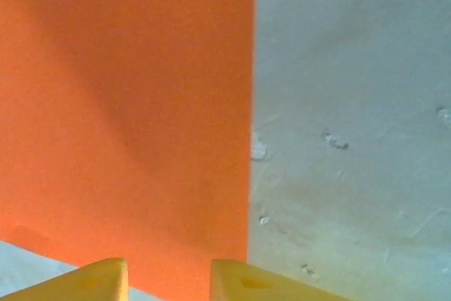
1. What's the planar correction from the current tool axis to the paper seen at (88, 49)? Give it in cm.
left by 1.8, up by 4.1
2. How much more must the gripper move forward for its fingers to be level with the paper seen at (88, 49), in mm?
27
